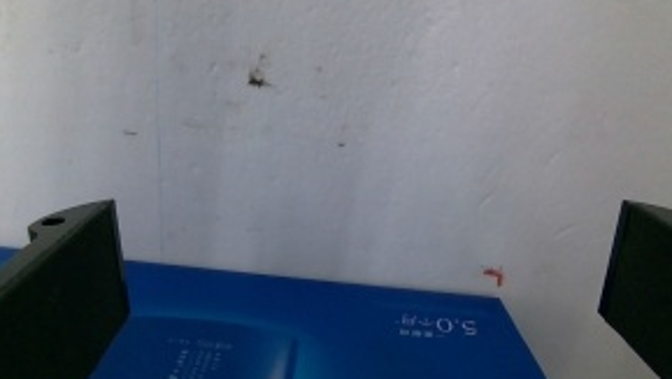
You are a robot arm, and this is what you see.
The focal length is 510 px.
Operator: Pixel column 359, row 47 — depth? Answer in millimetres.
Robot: 197 millimeters
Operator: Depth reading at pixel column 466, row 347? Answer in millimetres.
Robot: 189 millimeters
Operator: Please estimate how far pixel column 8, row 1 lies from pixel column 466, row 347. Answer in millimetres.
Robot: 219 millimeters
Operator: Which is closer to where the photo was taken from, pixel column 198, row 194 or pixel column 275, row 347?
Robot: Pixel column 275, row 347
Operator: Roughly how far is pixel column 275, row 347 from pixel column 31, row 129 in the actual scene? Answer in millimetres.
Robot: 134 millimeters
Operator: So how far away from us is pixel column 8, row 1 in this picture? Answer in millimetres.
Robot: 189 millimeters
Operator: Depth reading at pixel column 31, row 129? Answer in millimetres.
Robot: 202 millimeters
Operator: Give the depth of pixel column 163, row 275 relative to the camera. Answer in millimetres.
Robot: 211 millimeters
